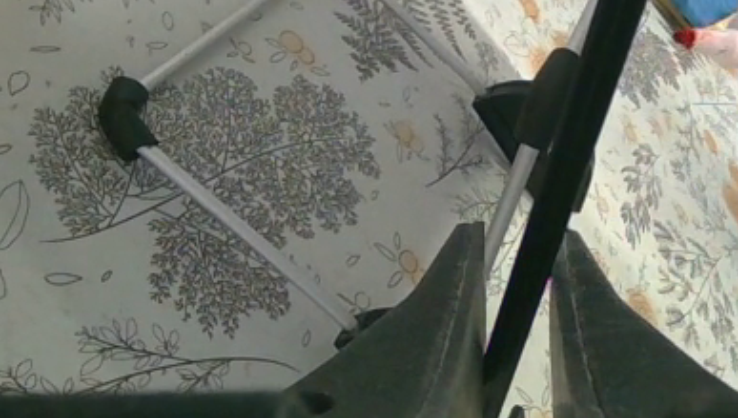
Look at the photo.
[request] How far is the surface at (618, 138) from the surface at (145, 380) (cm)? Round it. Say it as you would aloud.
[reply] Thirty-five centimetres
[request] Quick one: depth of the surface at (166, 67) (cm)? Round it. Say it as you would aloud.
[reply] Twenty-seven centimetres
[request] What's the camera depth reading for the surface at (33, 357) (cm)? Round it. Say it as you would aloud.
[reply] Twenty-two centimetres
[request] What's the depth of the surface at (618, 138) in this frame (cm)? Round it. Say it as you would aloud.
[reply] Forty-nine centimetres
